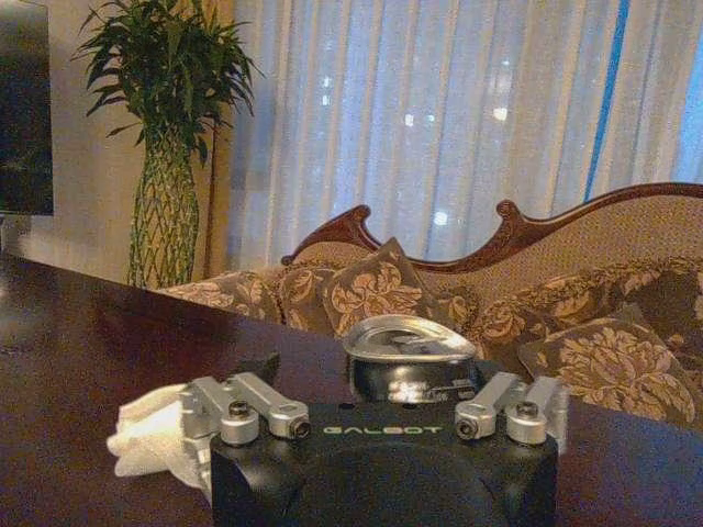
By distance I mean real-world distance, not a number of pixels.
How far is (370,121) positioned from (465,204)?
0.701m

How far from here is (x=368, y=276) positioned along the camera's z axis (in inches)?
56.46

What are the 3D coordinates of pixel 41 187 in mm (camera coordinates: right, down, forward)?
(-1487, -385, 2069)

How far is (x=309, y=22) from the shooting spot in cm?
243.2

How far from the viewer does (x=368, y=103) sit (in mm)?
2381

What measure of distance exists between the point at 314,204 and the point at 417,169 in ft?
2.120

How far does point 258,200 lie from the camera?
2.691 m

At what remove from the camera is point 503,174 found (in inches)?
85.16

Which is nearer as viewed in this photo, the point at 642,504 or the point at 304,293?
the point at 642,504

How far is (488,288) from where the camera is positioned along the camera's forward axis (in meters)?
1.524

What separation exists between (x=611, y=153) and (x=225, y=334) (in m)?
2.099

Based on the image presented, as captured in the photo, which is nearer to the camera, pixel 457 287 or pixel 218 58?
pixel 457 287

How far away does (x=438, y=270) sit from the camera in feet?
5.436

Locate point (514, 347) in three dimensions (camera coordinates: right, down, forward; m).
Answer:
(0.496, 0.241, 1.268)

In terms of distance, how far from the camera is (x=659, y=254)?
4.292ft

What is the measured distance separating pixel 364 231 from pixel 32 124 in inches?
64.85

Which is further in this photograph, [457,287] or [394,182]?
[394,182]

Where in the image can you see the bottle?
[409, 354]
